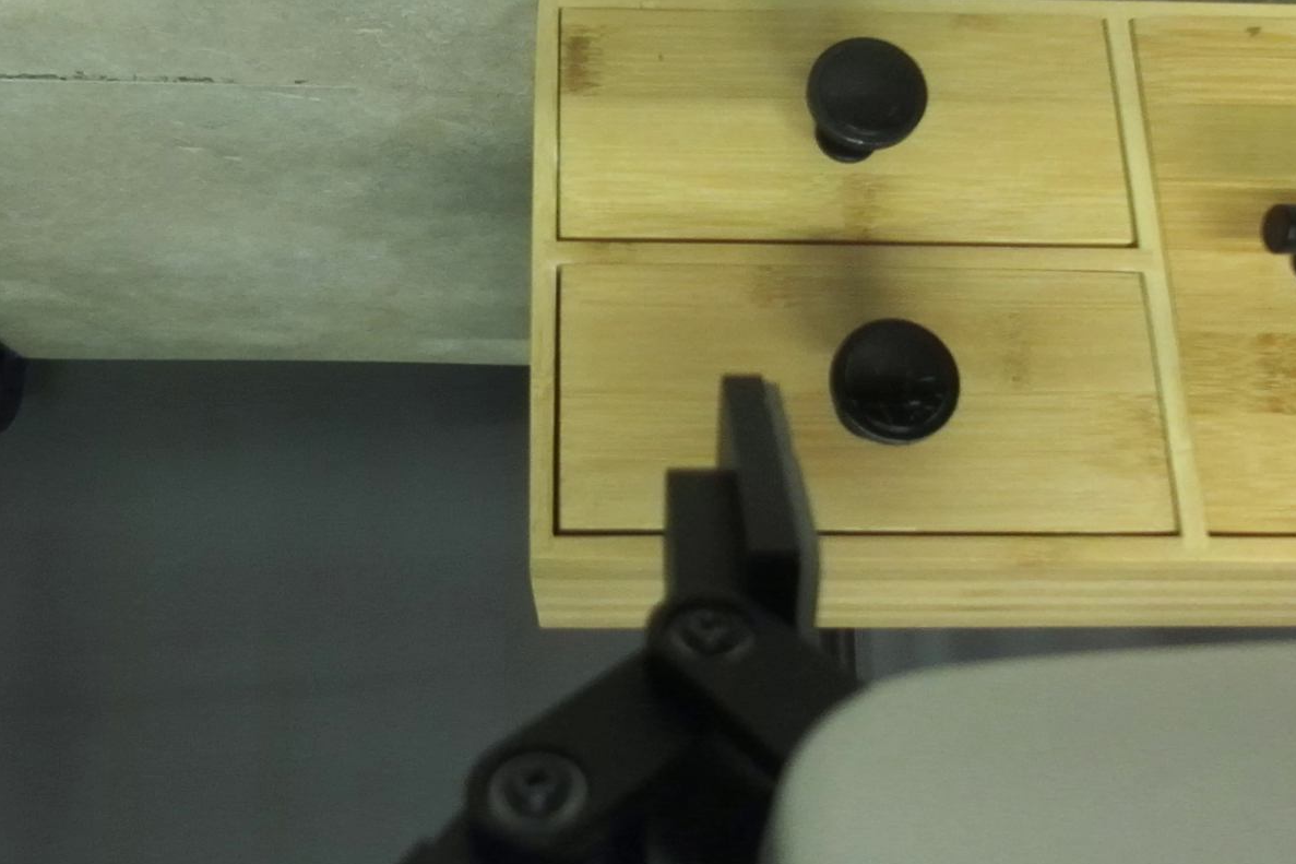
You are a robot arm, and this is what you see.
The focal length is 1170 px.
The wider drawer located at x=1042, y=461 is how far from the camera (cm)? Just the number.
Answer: 29.0
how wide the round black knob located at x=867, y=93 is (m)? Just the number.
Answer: 0.030
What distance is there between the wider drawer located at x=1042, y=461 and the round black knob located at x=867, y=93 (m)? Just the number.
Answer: 0.102
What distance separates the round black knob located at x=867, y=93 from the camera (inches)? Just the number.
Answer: 11.6
